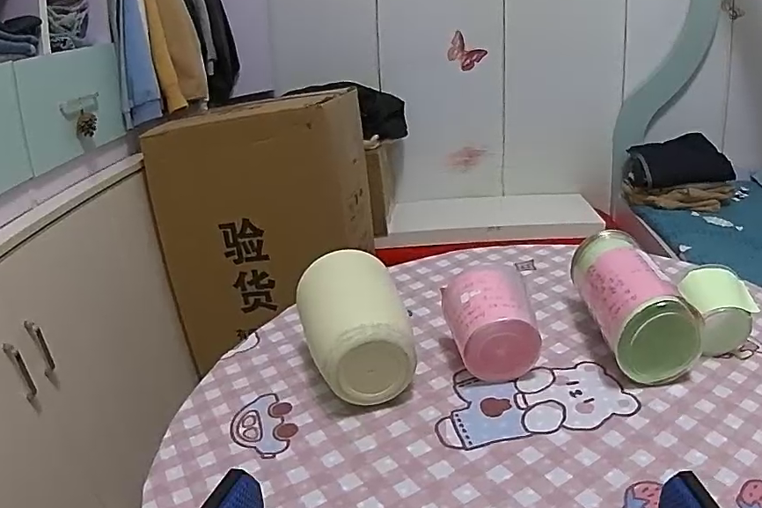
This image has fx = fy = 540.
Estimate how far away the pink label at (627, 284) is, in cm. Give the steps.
Physical span ≈ 5.8 cm
Edge pixels: (591, 312), (653, 266)
Apparent span = sqrt((653 - 591)^2 + (312 - 266)^2) = 77 px
Depth = focal length * physical span / apparent span = 540 * 5.8 / 77 = 40.7 cm
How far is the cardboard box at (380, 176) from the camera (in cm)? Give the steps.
Physical span ≈ 27.1 cm
Edge pixels: (380, 140), (380, 236)
Apparent span = 236 - 140 = 96 px
Depth = focal length * physical span / apparent span = 540 * 27.1 / 96 = 152.4 cm
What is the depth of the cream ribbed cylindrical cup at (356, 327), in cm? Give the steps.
Physical span ≈ 7.0 cm
Edge pixels: (309, 349), (404, 306)
Apparent span = sqrt((404 - 309)^2 + (349 - 306)^2) = 104 px
Depth = focal length * physical span / apparent span = 540 * 7.0 / 104 = 36.3 cm
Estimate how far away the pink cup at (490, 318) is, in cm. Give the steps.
Physical span ≈ 8.6 cm
Edge pixels: (475, 268), (509, 380)
Apparent span = sqrt((509 - 475)^2 + (380 - 268)^2) = 117 px
Depth = focal length * physical span / apparent span = 540 * 8.6 / 117 = 39.7 cm
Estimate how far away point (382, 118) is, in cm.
142.1
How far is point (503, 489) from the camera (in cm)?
29.6
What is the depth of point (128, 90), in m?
1.00
